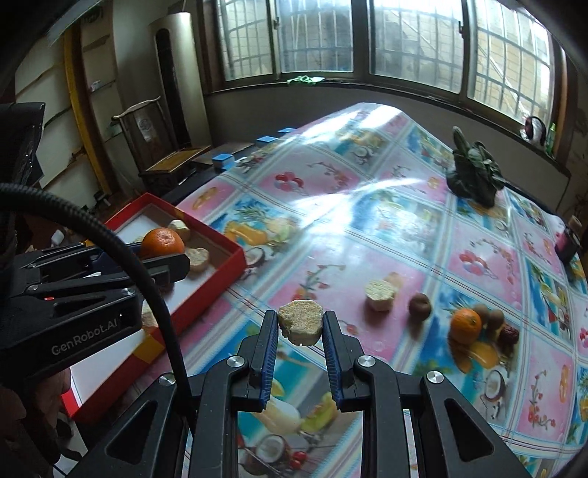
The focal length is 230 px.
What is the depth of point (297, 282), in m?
0.229
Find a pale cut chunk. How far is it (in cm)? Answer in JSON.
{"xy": [380, 292], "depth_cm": 19.3}
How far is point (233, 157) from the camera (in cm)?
41.5
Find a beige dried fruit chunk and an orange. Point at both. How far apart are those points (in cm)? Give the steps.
Beige dried fruit chunk: pixel (298, 317), depth ~ 11.6 cm
Orange: pixel (466, 322), depth ~ 15.4 cm
Difference across the image ~ 15.1 cm
Depth difference = 15.4 - 11.6 = 3.8 cm
Total distance = sqrt(difference across the image**2 + depth difference**2) = sqrt(15.1**2 + 3.8**2) = 15.6 cm
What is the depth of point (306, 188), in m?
0.340
